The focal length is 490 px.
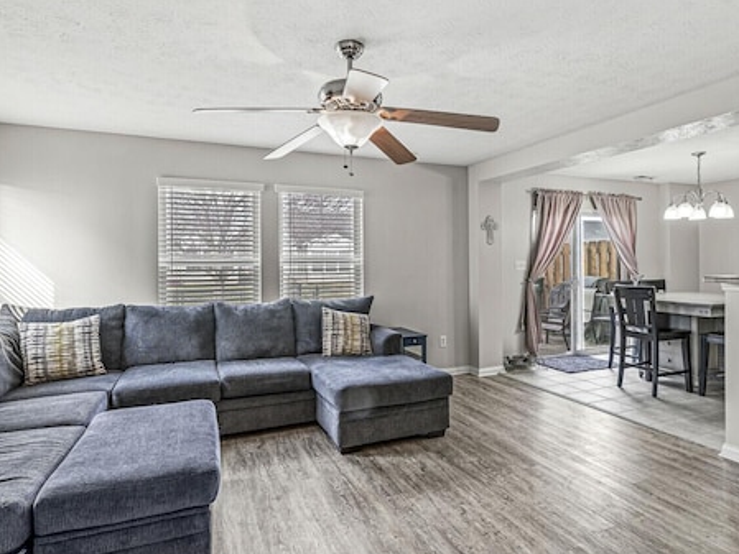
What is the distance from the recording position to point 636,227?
7.08 m

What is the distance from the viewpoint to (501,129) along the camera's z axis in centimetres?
410

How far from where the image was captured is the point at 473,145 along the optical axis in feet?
15.5

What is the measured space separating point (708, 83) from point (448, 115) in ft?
6.16

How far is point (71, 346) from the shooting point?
3.68 m

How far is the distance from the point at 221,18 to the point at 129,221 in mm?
2706

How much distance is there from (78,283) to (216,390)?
1.74 m

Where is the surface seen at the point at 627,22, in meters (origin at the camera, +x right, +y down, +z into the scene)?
(1.25, -1.24, 2.28)

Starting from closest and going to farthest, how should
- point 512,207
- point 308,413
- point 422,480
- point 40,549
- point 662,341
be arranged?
1. point 40,549
2. point 422,480
3. point 308,413
4. point 662,341
5. point 512,207

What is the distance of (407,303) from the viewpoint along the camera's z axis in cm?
555

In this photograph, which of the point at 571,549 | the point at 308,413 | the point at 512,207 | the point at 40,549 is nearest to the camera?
the point at 40,549

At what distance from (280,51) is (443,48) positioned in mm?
887

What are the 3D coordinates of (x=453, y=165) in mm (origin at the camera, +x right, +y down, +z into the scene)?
(1006, -1335, 5716)

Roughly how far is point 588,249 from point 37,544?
6.79 m

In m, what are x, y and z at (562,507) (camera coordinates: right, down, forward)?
(1.05, 1.25, 2.64)

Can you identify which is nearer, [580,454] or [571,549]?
[571,549]

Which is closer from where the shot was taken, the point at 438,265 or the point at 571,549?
the point at 571,549

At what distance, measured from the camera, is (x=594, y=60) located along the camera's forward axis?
2703mm

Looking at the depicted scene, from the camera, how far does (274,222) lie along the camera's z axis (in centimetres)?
495

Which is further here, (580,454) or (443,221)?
(443,221)

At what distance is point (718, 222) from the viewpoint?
7192 millimetres

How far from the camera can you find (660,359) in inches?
214

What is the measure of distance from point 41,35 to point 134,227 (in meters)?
2.18
